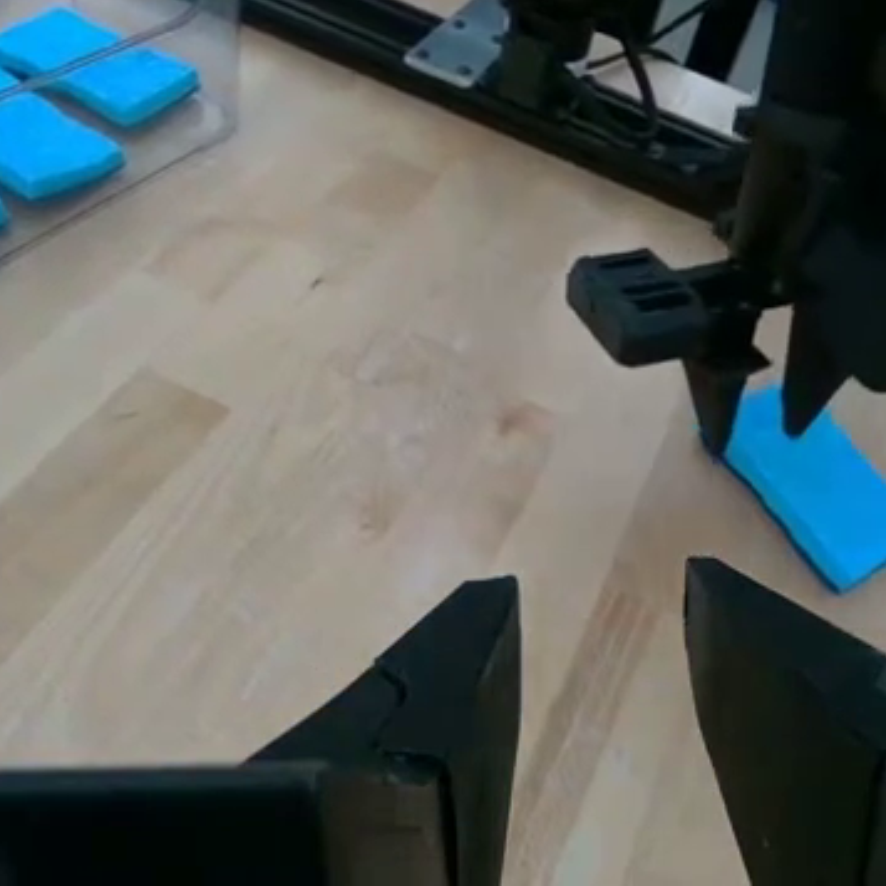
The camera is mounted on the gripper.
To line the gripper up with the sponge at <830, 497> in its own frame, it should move 13.6 cm right and 9.7 cm down.
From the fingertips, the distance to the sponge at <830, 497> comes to 30.5 cm.
